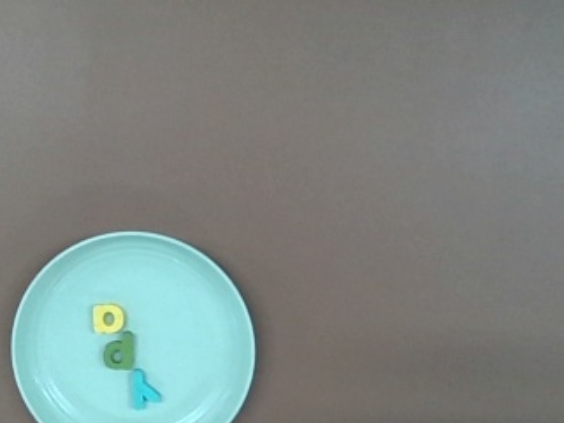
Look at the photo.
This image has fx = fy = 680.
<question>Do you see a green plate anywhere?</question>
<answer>Yes</answer>
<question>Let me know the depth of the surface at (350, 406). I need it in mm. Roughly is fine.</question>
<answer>Roughly 585 mm</answer>
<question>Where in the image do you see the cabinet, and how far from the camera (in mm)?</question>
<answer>I can't answer that: there isn't a cabinet in the photo.</answer>
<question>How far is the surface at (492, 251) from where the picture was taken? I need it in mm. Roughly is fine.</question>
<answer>Roughly 591 mm</answer>
